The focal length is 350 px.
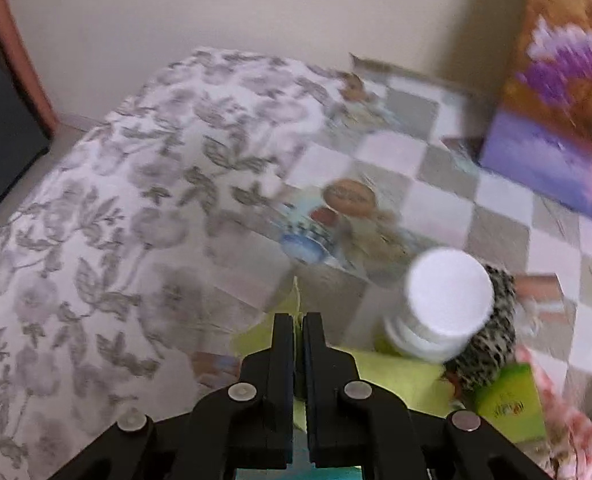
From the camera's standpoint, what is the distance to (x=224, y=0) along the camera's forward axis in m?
0.446

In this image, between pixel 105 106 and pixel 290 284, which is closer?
pixel 290 284

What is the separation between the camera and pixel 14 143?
0.932 m

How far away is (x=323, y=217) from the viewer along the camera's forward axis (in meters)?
0.317

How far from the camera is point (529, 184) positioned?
316 millimetres

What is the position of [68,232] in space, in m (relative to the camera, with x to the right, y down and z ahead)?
(-0.252, -0.008, 0.329)

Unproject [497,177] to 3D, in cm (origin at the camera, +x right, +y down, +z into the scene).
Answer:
(22.0, -6.7, 33.1)

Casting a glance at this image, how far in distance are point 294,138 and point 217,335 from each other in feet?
0.742

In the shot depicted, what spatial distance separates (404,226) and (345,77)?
248 millimetres

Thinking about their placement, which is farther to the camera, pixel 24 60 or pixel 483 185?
pixel 24 60

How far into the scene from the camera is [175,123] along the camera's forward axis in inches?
16.07

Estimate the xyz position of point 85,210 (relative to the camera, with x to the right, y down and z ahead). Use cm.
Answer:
(-23.7, -3.2, 34.2)

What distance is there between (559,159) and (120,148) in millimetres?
512

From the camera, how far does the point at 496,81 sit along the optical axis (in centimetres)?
36.3

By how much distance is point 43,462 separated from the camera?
200 millimetres

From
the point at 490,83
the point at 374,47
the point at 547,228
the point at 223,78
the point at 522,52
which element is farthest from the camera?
the point at 223,78

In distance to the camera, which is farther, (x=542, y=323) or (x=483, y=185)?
(x=483, y=185)

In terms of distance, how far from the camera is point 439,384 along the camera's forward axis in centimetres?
19.6

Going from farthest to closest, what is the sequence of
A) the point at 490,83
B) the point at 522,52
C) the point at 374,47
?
the point at 374,47 > the point at 490,83 > the point at 522,52

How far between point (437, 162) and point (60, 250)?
0.418 metres

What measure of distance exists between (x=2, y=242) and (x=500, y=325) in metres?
0.528

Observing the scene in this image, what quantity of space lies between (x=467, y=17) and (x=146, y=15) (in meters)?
0.567

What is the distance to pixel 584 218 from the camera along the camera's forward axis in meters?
0.294
